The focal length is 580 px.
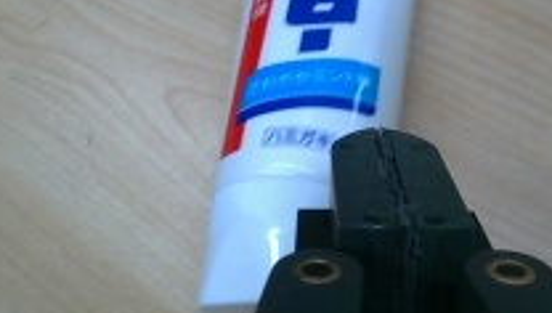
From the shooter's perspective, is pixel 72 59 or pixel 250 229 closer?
pixel 250 229

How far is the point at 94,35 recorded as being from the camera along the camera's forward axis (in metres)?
0.19

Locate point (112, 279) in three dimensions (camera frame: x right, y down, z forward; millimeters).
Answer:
(-41, 32, 154)

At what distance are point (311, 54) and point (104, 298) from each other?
81 millimetres

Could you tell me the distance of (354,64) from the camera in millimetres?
136

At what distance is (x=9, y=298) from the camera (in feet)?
0.51

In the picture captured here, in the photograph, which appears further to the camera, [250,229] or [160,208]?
[160,208]

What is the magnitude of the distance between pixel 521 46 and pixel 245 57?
81 millimetres

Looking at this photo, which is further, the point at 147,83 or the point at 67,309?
the point at 147,83

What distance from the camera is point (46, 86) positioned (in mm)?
183

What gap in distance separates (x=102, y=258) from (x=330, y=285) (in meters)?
0.10

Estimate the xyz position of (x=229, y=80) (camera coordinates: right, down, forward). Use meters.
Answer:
(-0.013, -0.023, 0.173)

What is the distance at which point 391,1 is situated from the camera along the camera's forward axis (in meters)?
0.14

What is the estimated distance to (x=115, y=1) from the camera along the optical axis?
0.19 m

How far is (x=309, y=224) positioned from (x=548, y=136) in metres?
0.09

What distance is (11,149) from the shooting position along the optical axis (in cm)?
17.5

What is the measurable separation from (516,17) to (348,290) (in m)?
0.13

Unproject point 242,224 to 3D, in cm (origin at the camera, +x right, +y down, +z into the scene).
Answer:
(-0.7, 1.6, 13.5)

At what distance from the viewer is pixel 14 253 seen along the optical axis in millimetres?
161

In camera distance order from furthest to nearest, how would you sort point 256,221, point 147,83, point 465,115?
point 147,83 > point 465,115 > point 256,221

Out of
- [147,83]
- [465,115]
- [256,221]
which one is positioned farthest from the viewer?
[147,83]

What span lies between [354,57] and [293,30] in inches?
0.68

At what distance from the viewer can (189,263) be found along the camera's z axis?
152 millimetres
